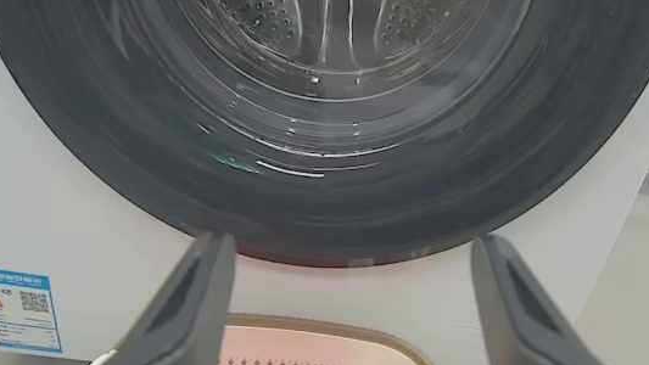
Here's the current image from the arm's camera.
How far away does the spot at pixel (49, 173) sit from the point where this was shot in cm? Around 51.0 cm
How far away does the spot at pixel (292, 253) sit from the point where this was shot in cm? Around 48.9 cm
How far away does the spot at pixel (157, 170) sit from the point where this was shot in cm? Around 47.1 cm
How far away does the spot at pixel (50, 275) sit from the point where this was shot in cm? Around 55.7 cm
How far away does the spot at pixel (281, 312) sit from the point where this was shot in cm? Around 54.8 cm
